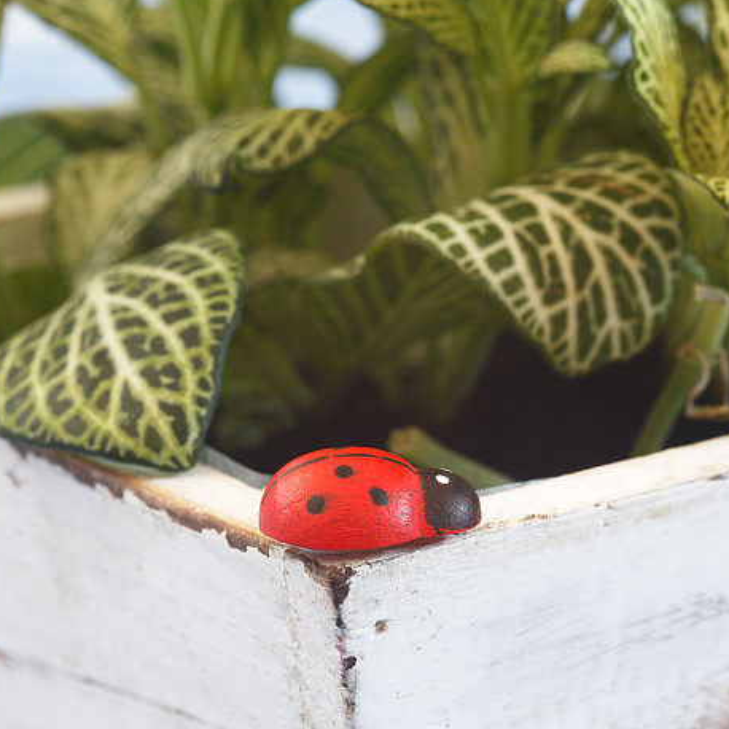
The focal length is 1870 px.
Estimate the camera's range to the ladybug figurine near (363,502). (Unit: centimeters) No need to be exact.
15 cm
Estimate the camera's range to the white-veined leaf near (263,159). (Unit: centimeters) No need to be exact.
18 cm
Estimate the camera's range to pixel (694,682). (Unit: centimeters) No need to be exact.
17 cm
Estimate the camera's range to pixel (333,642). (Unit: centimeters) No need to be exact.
15 cm
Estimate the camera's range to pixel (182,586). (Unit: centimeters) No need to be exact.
17 cm
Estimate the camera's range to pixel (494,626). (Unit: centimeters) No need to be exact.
16 cm
